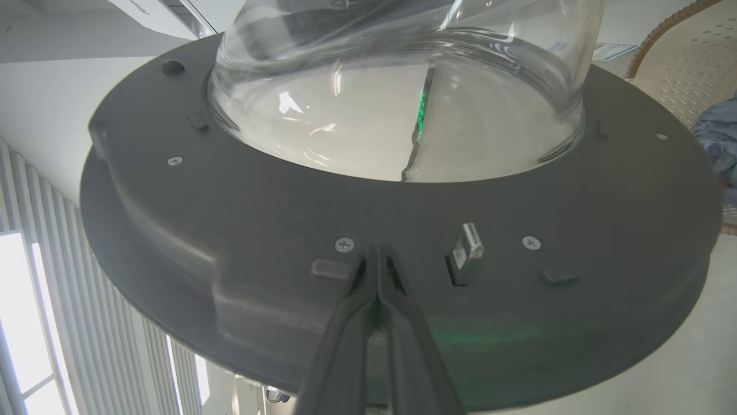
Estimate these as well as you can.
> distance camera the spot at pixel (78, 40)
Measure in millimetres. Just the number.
1152
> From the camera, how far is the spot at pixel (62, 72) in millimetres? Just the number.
1123
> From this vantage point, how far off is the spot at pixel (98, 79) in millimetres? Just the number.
1165
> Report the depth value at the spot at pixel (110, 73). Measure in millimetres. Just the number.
1151
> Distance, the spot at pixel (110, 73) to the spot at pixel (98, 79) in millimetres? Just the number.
73
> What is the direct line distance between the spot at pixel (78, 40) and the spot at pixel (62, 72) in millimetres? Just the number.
161
